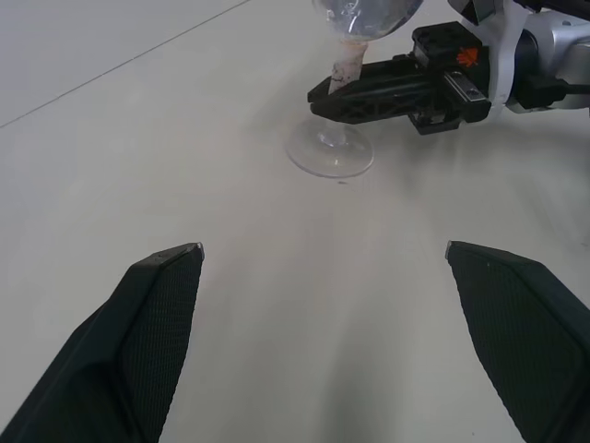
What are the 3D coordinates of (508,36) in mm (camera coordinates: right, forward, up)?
(118, 202, 104)

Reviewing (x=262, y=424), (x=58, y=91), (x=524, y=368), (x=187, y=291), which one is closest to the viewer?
(x=524, y=368)

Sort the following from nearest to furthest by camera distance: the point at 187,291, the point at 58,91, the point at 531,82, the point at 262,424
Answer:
the point at 187,291, the point at 262,424, the point at 531,82, the point at 58,91

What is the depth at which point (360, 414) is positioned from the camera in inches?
5.99

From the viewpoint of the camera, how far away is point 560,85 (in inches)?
8.26

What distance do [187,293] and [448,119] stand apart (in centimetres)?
20.3

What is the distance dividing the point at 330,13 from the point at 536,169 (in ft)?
0.643

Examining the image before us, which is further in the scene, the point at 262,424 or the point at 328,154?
the point at 328,154

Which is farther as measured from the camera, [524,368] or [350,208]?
[350,208]

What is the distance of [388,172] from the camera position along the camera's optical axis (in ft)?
0.825

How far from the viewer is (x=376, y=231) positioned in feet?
0.713

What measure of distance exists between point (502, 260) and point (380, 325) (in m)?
0.108

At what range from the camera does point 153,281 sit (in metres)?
0.073

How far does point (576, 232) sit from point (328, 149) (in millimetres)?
170

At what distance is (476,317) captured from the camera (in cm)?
8.9

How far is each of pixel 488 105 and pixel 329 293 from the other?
0.138m

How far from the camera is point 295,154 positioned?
0.255 metres

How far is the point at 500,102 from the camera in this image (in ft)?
0.701

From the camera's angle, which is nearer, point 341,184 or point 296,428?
point 296,428

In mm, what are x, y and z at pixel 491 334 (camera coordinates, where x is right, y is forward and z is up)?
(44, 81, -25)

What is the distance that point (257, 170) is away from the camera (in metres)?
0.242

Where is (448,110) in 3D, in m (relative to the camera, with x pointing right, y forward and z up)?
(0.094, 0.226, 0.070)

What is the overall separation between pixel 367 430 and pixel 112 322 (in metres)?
0.125
